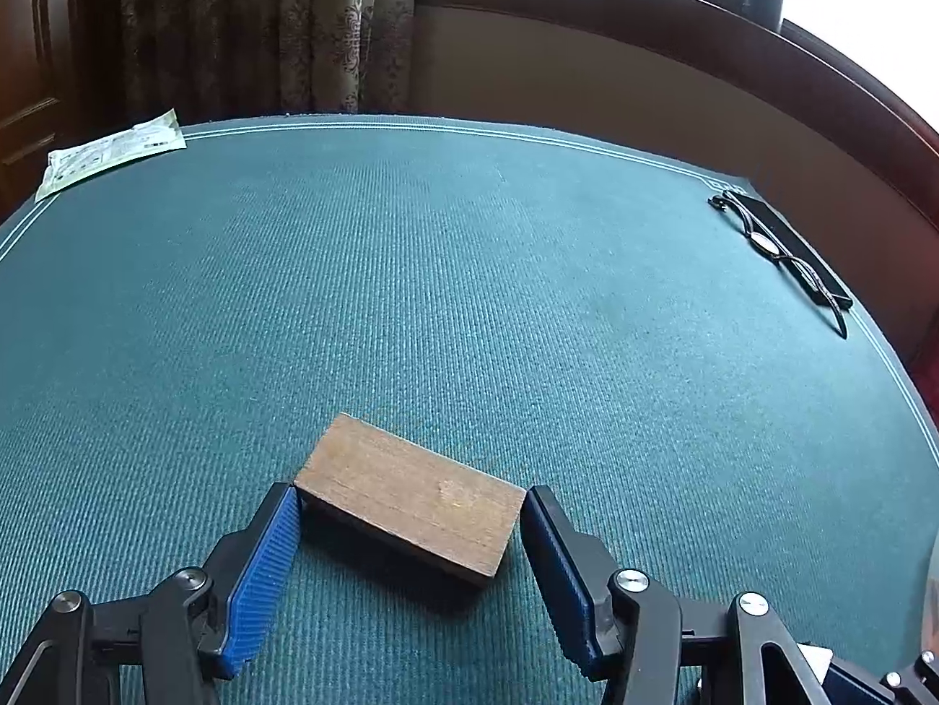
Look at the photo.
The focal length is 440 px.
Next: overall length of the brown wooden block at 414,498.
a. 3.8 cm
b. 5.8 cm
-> b.
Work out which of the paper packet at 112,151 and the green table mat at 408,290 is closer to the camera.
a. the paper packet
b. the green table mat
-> b.
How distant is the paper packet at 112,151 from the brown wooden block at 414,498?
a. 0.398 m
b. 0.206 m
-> a.
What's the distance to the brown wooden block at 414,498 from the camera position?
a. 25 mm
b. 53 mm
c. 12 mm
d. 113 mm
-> d.
